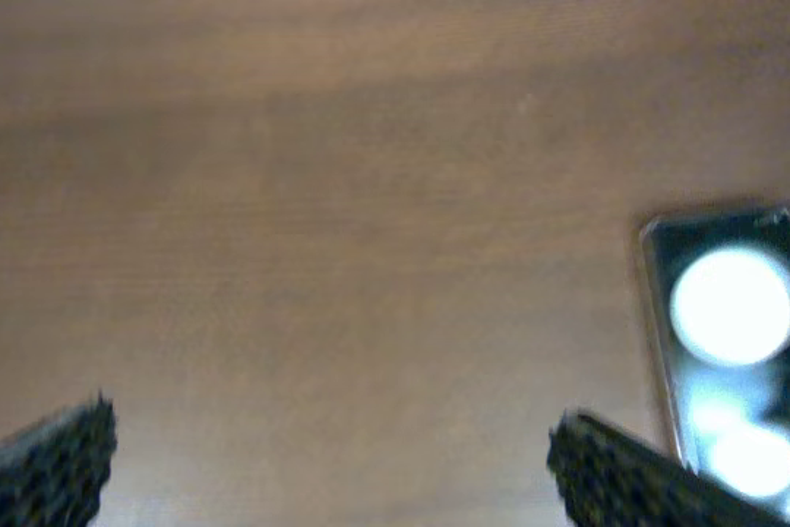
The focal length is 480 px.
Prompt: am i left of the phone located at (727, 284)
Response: Yep

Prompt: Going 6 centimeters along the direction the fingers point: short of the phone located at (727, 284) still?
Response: Yep

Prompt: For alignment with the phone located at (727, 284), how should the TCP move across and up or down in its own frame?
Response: Right: 18.9 centimeters, down: 3.8 centimeters

